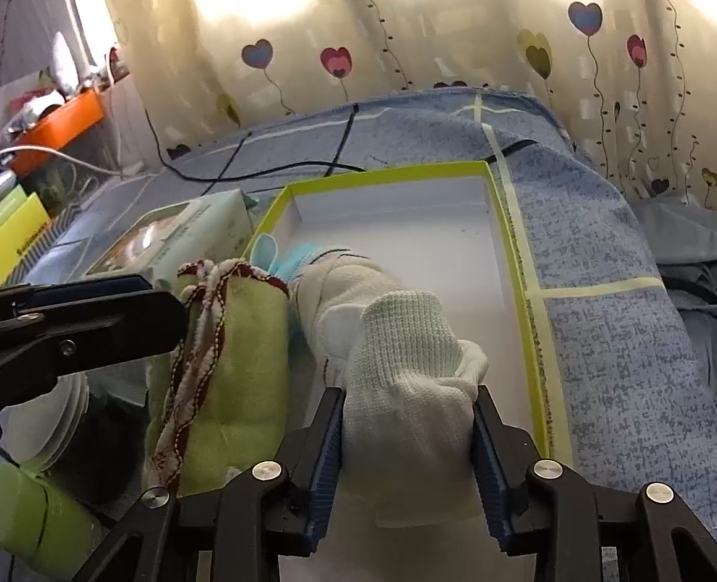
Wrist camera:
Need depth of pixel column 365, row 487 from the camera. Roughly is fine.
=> 0.10 m.
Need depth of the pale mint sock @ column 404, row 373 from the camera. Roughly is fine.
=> 0.10 m.
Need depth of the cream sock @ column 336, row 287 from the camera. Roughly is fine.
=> 0.16 m.
